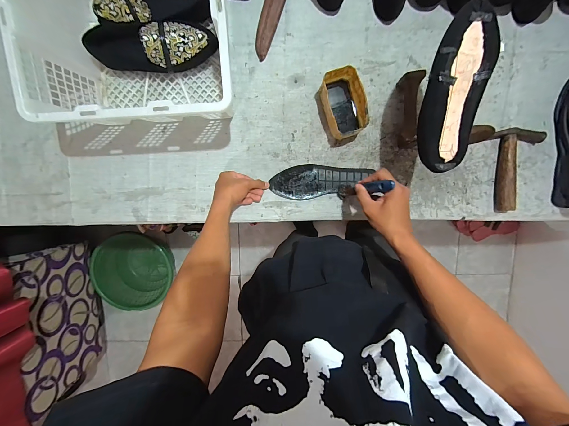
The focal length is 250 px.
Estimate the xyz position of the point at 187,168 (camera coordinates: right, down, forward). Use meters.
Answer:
(-0.219, -0.102, 0.560)

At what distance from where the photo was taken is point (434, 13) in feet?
1.697

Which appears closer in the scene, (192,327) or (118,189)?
(192,327)

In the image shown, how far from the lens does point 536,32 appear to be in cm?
51.7

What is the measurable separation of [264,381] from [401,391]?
113 millimetres

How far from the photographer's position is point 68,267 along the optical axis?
3.438ft

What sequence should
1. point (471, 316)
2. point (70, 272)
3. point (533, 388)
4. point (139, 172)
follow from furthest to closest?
1. point (70, 272)
2. point (139, 172)
3. point (471, 316)
4. point (533, 388)

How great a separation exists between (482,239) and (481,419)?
145.1cm

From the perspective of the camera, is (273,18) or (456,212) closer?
(273,18)

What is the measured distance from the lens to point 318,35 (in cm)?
52.3

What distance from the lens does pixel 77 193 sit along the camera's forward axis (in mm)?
569

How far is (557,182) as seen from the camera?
55.6 centimetres

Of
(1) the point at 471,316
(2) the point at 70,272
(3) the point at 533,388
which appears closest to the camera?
(3) the point at 533,388

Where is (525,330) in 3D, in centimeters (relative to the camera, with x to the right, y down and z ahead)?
(127.6, 62.4, 130.8)

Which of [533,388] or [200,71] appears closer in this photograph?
[533,388]

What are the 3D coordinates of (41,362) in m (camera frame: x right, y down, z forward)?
(-0.892, 0.550, 0.901)

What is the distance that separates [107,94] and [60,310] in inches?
37.62

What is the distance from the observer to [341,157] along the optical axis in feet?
1.845

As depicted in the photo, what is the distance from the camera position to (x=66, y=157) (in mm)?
557

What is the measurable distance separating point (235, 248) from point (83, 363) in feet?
2.773

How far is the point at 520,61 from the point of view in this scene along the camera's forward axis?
20.74 inches

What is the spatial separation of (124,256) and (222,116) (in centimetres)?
117.6

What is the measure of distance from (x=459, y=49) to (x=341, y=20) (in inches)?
10.62
